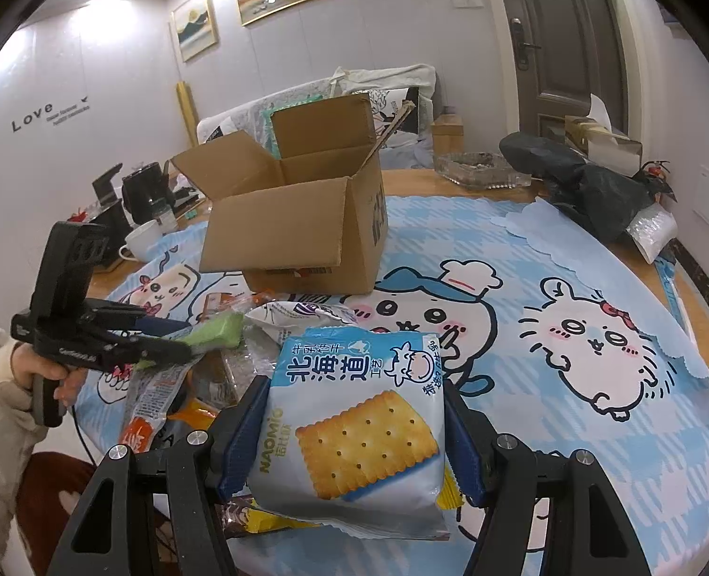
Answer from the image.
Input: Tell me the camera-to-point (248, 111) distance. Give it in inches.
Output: 65.0
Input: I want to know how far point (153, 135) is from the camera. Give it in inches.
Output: 62.8
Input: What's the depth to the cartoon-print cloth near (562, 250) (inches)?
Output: 11.2
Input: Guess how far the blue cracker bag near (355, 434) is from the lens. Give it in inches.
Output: 3.3
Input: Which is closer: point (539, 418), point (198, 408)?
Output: point (539, 418)
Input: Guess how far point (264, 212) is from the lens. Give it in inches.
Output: 8.6
